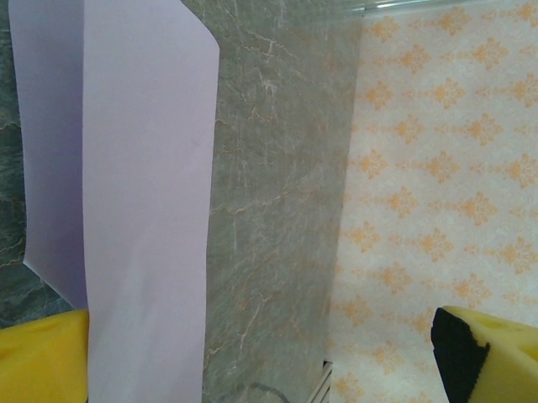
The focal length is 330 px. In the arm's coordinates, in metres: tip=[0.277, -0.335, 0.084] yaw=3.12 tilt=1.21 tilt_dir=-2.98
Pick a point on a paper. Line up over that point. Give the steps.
Paper: at (139, 140)
Going straight down, the gripper lands at: (115, 288)
Gap right in the image ≈ 0.022 m
Gap up in the image ≈ 0.048 m
Image right, in the arm's axes = (cos(yaw), sin(yaw)) = (cos(3.12), sin(3.12)) = (-1.000, 0.022)
Image up, in the arm's axes = (-sin(yaw), cos(yaw)) = (-0.022, -1.000)
Move = gap right × image right + gap up × image up = 0.022 × (-1.000, 0.022) + 0.048 × (-0.022, -1.000) = (-0.023, -0.048) m
Goal = tip + move = (0.277, -0.335) + (-0.023, -0.048) = (0.254, -0.383) m
Length of the move = √((-0.023)² + (-0.048)²) = 0.053 m
Lined up before moving (within 0.02 m)? 0.053 ≥ 0.02, so no
